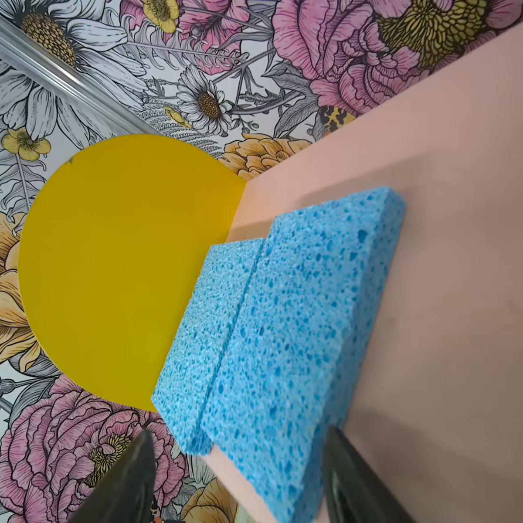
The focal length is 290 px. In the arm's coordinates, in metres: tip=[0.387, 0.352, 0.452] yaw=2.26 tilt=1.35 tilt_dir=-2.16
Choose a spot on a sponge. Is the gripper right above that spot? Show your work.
Sponge: pixel (181, 393)
Spot straight below the gripper: (285, 455)
Error right in the picture: about -0.081 m
Error up in the picture: about 0.048 m
Picture right, in the arm's axes = (cos(yaw), sin(yaw)) = (cos(2.26), sin(2.26)) = (-0.636, 0.772)
Picture up, in the arm's axes = (-sin(yaw), cos(yaw)) = (-0.772, -0.636)
Move = error right * picture right + error up * picture up = -0.081 * (-0.636, 0.772) + 0.048 * (-0.772, -0.636) = (0.014, -0.093) m
New position = tip + move = (0.387, 0.352) + (0.014, -0.093) = (0.401, 0.259) m
Distance to move = sqrt(0.014^2 + (-0.093)^2) = 0.094 m
Lined up (within 0.02 m)? 0.094 >= 0.02, so no
